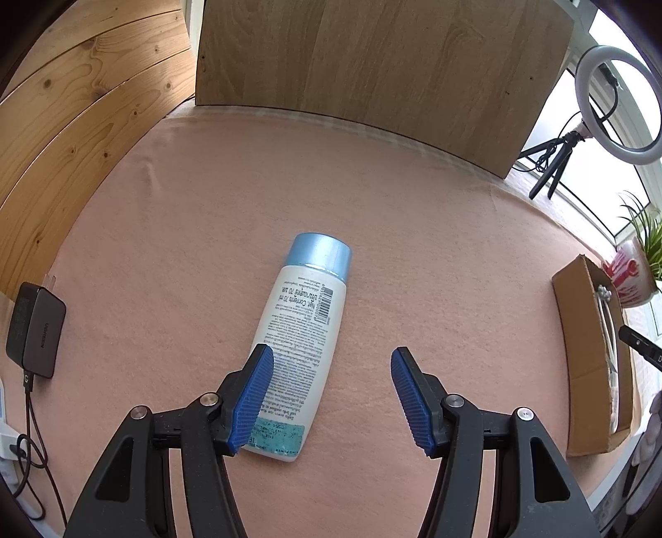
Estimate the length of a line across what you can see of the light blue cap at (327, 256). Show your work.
True span ≈ 4.1 cm
Opposite edges: (291, 246), (350, 263)
Apparent span = √((350 − 291)² + (263 − 246)²) = 61 px
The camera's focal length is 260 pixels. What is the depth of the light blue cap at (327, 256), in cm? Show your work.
Depth = focal length × true span ÷ apparent span = 260 × 4.1 ÷ 61 = 17.5 cm
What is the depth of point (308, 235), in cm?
16.9
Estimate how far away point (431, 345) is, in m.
0.18
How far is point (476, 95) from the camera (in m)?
0.26
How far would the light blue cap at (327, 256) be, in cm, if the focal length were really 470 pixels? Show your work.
Depth = focal length × true span ÷ apparent span = 470 × 4.1 ÷ 61 = 31.6 cm
